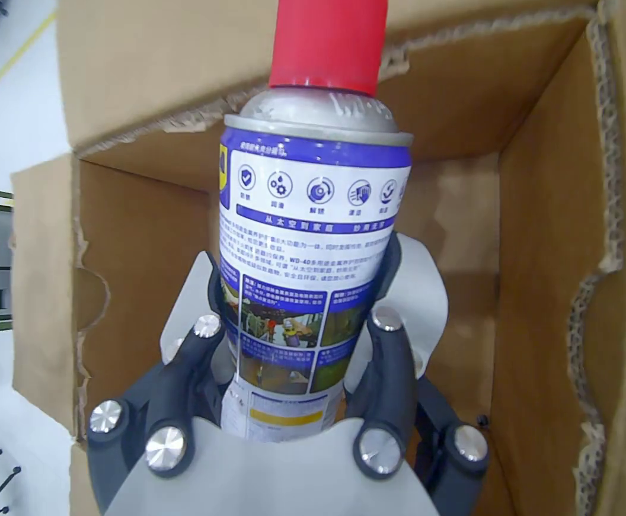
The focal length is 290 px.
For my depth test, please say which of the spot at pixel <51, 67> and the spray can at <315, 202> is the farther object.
the spot at pixel <51, 67>
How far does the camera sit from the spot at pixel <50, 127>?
164.1 centimeters
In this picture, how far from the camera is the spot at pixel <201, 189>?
29.6 centimeters
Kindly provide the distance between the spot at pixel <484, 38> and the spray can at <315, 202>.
9.3 centimeters
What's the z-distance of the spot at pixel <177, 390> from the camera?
6.6 centimeters
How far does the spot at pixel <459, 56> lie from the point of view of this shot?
11.1 centimeters
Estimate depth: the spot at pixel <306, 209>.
7.5 centimeters
